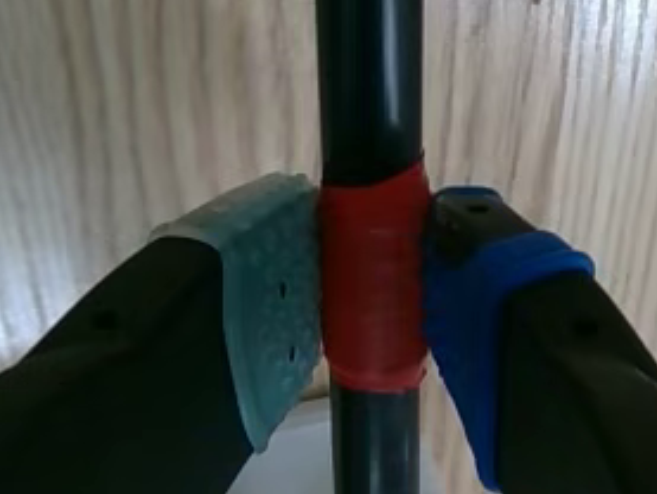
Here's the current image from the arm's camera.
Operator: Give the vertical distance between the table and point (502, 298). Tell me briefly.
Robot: Its height is 0.066 m.
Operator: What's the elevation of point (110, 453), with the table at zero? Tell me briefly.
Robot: Its height is 0.070 m.
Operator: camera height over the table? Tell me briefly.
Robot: It's 0.127 m up.
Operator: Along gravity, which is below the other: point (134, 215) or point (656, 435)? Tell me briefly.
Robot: It's point (134, 215).
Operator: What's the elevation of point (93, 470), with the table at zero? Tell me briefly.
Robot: Its height is 0.072 m.
